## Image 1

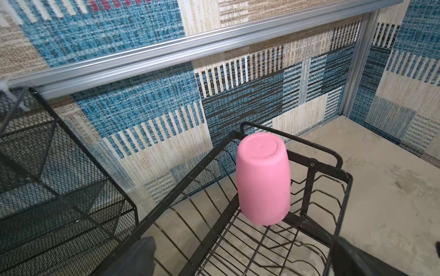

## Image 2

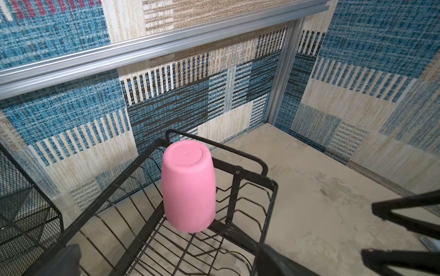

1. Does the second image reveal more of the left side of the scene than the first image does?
no
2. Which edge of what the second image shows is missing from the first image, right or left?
right
